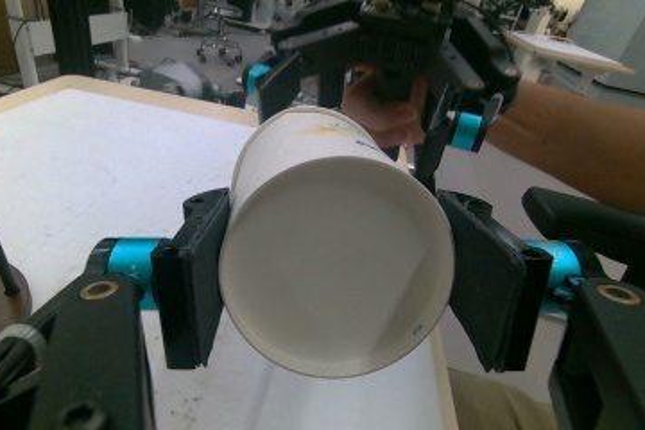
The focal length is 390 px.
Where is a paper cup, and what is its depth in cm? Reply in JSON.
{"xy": [337, 246], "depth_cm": 8.1}
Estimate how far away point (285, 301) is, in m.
0.083
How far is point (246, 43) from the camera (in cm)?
391.3
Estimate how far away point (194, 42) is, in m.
3.646
